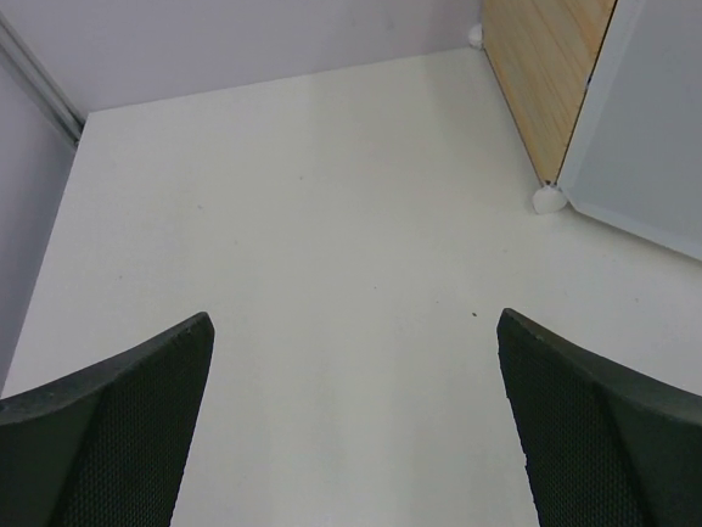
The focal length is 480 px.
Query: What's the depth to the door panel at (679, 113) in centimetres?
Result: 35.3 cm
Query: What's the depth to the spot at (400, 211) in centimetres?
Result: 54.6 cm
Query: What's the depth to the white corner connector at (549, 198) in centimetres?
Result: 50.2 cm
Query: What's the depth to the spot at (378, 476) in centimetres?
Result: 40.2 cm
Query: What's the depth to the spot at (136, 282) in centimetres?
Result: 54.2 cm
Query: What's the depth to the spot at (97, 452) in centimetres?
Result: 8.5 cm
Query: please estimate depth for the spot at (7, 37)
I need it in centimetres.
Result: 60.2 cm
Query: Need the farther of the spot at (635, 415) and the spot at (280, 432) from the camera.
Result: The spot at (280, 432)
